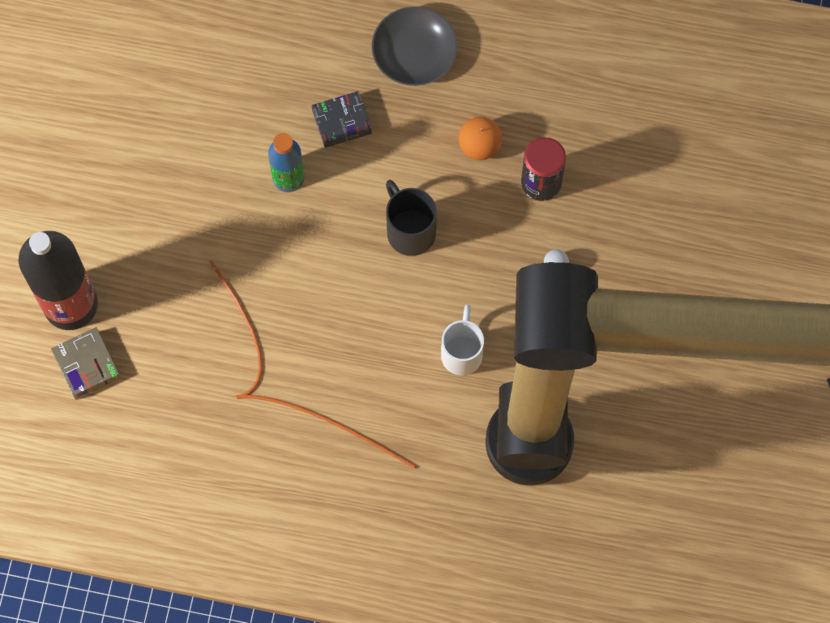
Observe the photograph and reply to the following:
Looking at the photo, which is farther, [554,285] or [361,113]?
[361,113]

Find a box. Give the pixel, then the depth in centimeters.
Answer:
(341, 119), 372.9 centimeters

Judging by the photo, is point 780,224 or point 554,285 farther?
point 780,224

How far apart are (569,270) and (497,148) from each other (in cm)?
82.2

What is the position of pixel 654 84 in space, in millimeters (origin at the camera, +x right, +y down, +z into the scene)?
(393, -372, 3773)

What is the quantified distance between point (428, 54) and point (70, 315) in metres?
0.73

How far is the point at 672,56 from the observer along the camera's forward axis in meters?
3.79

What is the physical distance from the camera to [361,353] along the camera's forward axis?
364.1cm

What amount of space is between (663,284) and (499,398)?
0.37 m

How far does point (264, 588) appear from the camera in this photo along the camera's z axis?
11.591 feet

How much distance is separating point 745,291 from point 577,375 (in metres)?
0.30

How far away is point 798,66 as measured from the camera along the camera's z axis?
378.2 centimetres

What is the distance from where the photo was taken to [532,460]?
136.34 inches

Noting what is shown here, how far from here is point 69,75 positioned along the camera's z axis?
3.78 meters

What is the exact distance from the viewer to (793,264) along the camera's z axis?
3683 mm

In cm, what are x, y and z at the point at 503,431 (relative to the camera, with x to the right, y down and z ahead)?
(13.3, 18.0, 345.7)

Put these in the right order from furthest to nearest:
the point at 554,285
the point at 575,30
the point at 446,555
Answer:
the point at 575,30 > the point at 446,555 > the point at 554,285

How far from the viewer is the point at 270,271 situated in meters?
3.68
